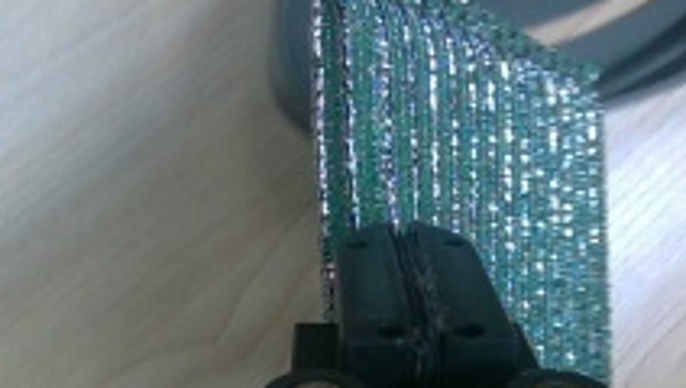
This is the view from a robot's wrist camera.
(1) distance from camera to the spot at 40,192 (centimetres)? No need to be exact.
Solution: 22 cm
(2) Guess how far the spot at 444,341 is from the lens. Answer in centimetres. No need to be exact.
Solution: 8 cm
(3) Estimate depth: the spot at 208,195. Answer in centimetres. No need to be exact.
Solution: 23 cm
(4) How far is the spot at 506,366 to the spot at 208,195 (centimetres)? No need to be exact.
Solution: 16 cm
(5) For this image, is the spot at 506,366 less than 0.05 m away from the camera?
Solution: No
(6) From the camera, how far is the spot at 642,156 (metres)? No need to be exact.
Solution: 0.25 m
